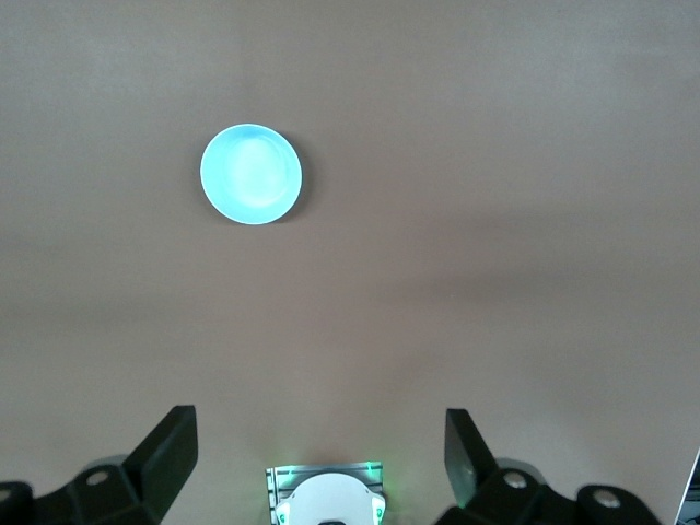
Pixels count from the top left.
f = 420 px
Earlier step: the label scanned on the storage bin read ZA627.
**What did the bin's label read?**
The bin's label read ZA627.

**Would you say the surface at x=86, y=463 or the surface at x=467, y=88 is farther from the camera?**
The surface at x=86, y=463.

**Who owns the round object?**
I can't tell who owns it from the photo.

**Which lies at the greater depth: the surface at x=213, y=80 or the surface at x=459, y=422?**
The surface at x=213, y=80.

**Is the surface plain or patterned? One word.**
Plain

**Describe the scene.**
A round, light blue bowl-like object sits on a plain greyish-beige surface. Two black gripper fingers reach in from the bottom corners, with a white rounded part in a clear casing between them. Nothing is held between the fingers.

